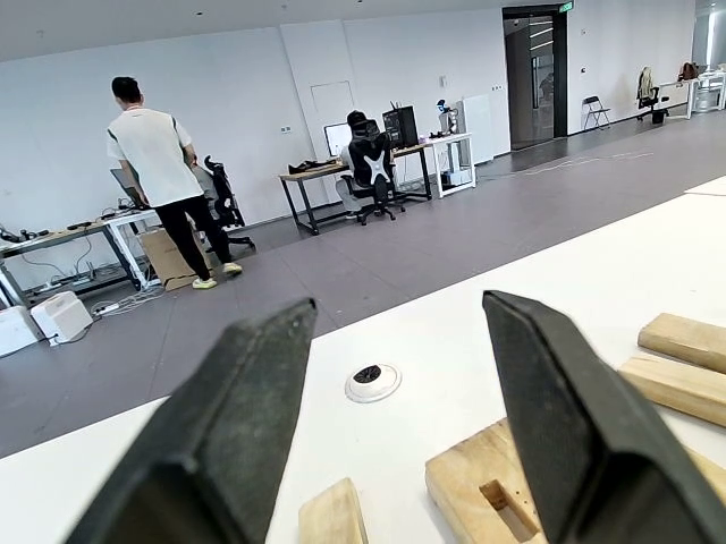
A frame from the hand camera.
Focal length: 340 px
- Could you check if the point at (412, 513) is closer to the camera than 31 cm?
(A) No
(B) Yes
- (B)
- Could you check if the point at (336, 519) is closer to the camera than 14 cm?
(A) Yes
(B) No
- (B)
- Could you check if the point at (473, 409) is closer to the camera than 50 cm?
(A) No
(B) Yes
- (B)
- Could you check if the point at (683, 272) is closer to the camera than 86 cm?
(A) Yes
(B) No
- (A)
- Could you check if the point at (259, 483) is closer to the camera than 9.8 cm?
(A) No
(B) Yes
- (B)
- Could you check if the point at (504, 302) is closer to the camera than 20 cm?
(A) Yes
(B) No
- (A)
